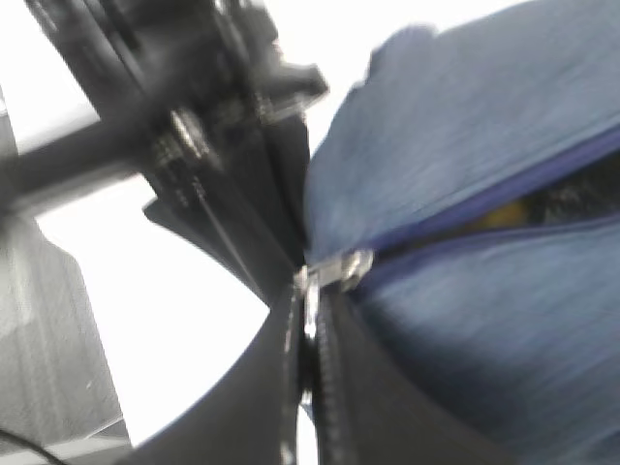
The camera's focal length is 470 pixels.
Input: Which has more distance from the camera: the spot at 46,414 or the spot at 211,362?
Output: The spot at 46,414
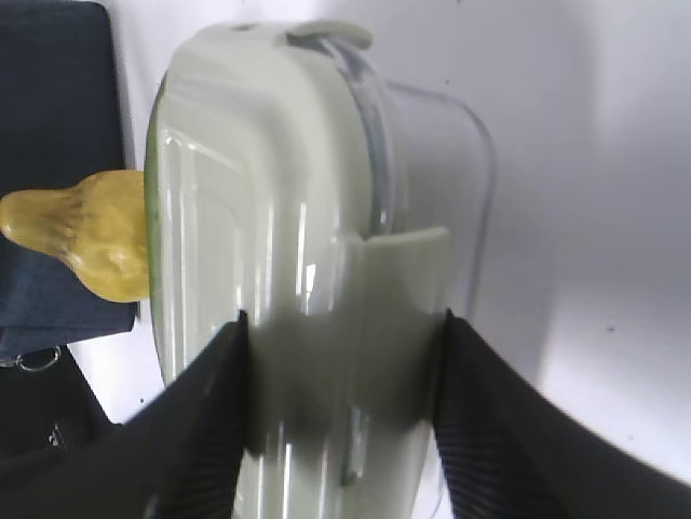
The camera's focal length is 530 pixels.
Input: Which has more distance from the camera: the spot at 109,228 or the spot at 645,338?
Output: The spot at 109,228
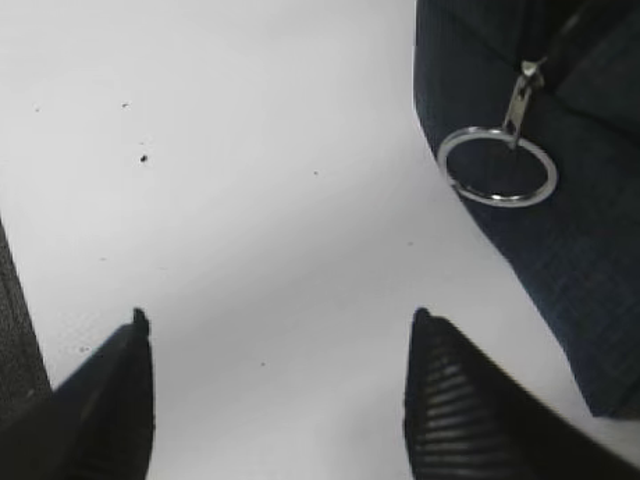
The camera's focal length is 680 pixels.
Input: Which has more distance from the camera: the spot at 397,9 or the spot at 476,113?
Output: The spot at 397,9
